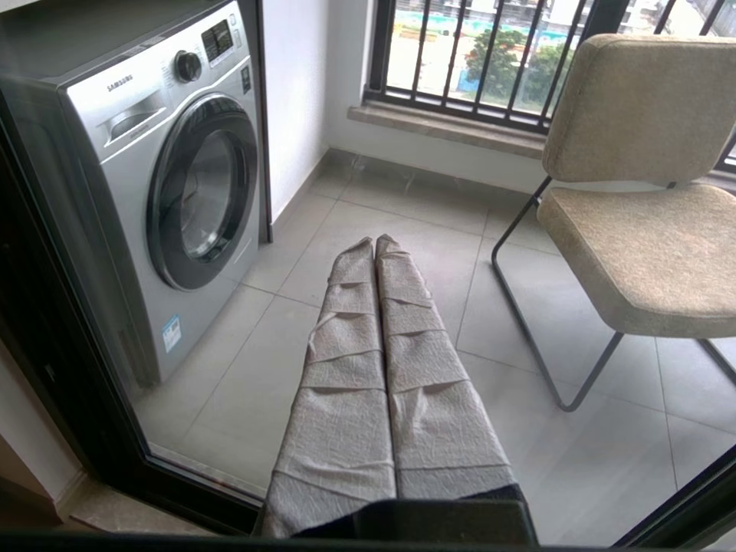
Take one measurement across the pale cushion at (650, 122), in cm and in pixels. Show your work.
Real size ≈ 40.0 cm
Edge pixels: (649, 180), (653, 35)
Size in pixels = √((653 − 649)² + (180 − 35)²) = 145 px
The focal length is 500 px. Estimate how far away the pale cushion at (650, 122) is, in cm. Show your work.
Depth = focal length × real size / size in pixels = 500 × 40.0 / 145 = 137.9 cm
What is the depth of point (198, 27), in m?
1.035
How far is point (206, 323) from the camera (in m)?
1.415
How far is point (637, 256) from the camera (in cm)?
118.8
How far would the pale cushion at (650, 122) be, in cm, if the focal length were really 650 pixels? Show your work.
Depth = focal length × real size / size in pixels = 650 × 40.0 / 145 = 179.3 cm
